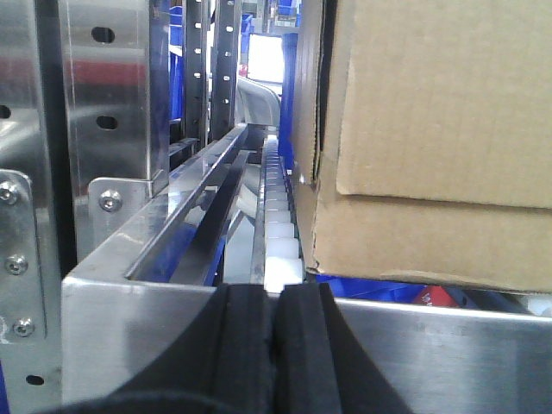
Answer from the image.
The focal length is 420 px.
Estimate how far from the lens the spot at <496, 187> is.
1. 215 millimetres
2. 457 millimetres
1. 215 millimetres
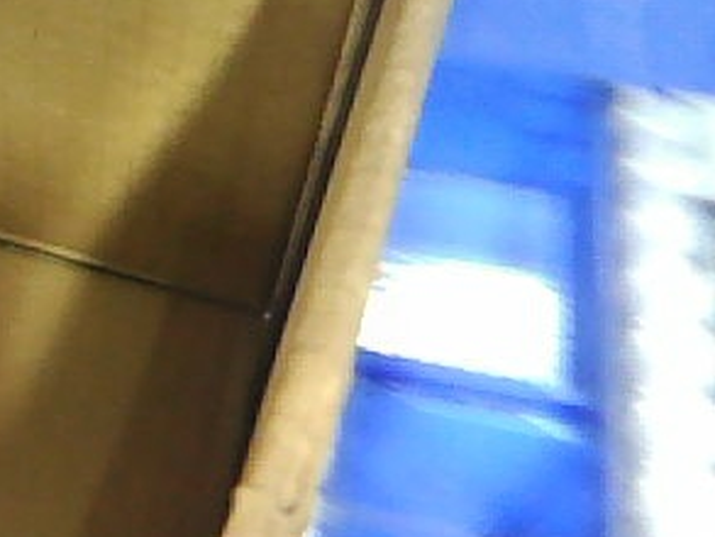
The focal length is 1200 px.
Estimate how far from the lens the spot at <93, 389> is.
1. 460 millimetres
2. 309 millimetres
2. 309 millimetres
